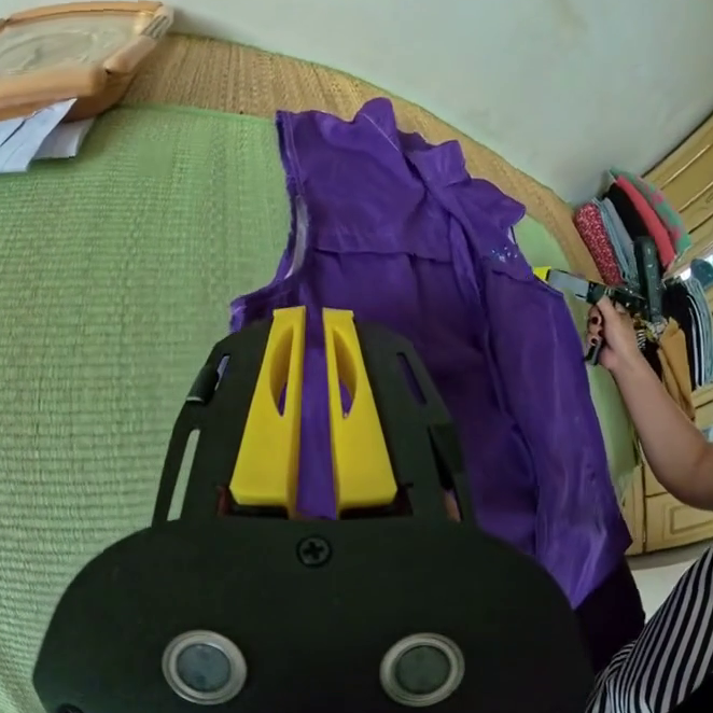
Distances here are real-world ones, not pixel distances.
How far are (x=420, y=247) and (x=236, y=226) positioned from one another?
238 millimetres

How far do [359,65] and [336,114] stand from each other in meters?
0.279

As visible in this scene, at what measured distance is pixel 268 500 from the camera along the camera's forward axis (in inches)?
2.53

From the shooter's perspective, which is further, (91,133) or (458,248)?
(458,248)

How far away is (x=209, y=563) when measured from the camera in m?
0.045

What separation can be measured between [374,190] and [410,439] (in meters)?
0.398

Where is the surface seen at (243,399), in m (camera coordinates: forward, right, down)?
(0.084, -0.032, 0.013)

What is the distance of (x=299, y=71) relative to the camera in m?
0.437

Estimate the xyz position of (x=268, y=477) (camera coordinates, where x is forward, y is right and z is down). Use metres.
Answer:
(0.067, -0.020, 0.029)

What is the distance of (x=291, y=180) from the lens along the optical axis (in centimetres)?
31.9

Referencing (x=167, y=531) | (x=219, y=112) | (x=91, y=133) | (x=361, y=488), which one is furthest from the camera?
(x=219, y=112)

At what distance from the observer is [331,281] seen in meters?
0.300

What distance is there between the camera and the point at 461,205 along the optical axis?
1.471 feet

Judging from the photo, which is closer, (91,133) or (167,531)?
(167,531)

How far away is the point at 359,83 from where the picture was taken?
535 mm

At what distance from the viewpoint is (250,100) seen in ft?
1.113

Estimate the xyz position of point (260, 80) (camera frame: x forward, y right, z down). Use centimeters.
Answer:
(36.7, -15.2, -47.5)

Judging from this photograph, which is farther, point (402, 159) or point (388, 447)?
point (402, 159)

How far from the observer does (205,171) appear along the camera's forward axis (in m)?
0.263

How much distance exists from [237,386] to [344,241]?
0.916ft

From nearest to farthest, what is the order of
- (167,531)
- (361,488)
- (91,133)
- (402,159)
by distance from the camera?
(167,531)
(361,488)
(91,133)
(402,159)

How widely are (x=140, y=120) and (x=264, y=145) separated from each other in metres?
0.167

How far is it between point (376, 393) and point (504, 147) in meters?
1.212
